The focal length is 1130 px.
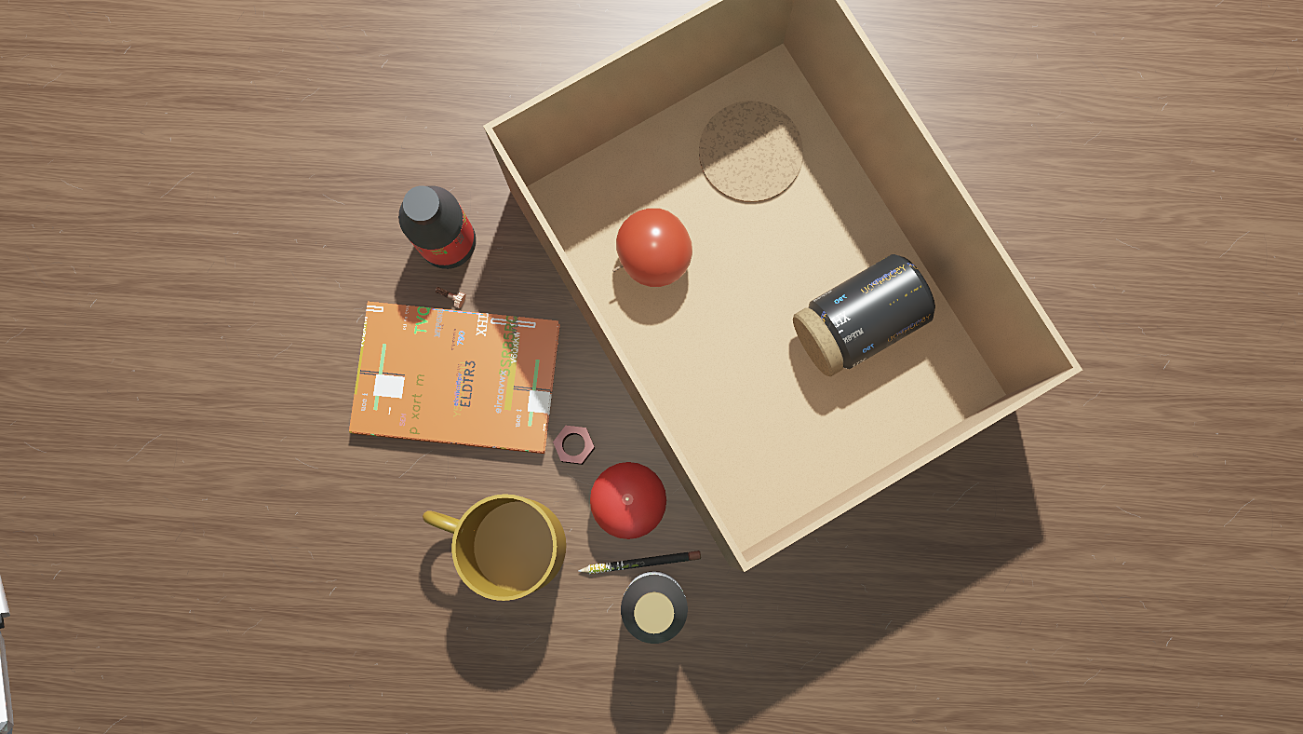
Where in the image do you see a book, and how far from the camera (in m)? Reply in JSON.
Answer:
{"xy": [455, 377], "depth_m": 1.019}

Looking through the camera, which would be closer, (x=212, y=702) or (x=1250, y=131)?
(x=212, y=702)

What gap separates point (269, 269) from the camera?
1.051 m

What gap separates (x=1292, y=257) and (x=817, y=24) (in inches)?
19.51

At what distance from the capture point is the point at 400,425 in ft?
3.322

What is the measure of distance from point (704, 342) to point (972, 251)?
0.824ft

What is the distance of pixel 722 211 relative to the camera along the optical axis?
3.460ft

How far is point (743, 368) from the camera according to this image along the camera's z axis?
40.66 inches

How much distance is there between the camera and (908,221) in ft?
3.352

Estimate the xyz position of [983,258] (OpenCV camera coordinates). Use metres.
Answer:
(0.266, -0.087, 0.911)

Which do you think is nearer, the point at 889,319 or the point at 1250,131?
the point at 889,319

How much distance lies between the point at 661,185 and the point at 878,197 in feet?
0.663

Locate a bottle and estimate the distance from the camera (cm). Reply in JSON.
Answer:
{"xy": [653, 607], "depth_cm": 85.4}

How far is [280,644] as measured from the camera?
1001 millimetres

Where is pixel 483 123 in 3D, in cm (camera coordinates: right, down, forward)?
(-15.9, -23.0, 107.1)

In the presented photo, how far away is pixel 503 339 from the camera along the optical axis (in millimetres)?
1024

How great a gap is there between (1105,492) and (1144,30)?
1.453ft

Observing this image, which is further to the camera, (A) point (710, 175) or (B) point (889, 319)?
(A) point (710, 175)

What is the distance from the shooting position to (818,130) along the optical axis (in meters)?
1.066
